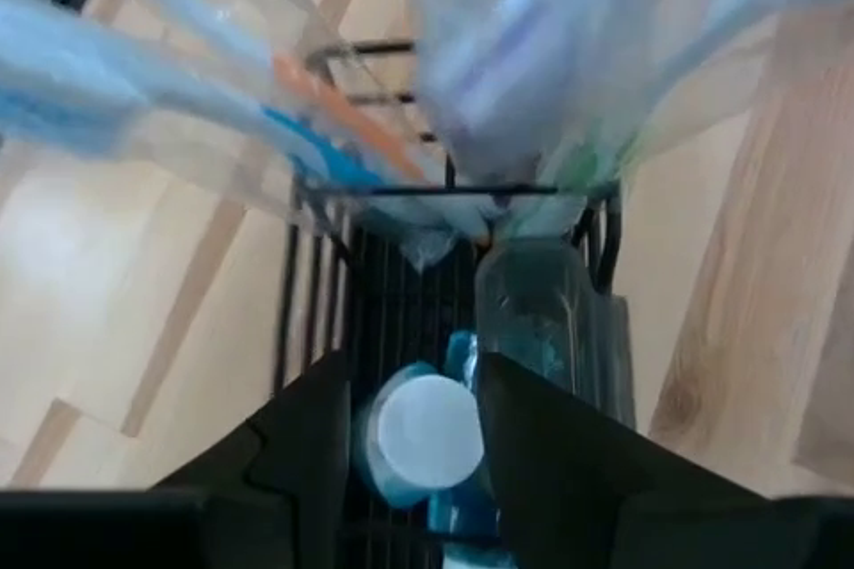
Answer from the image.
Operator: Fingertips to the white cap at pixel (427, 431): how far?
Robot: Roughly 1.4 cm
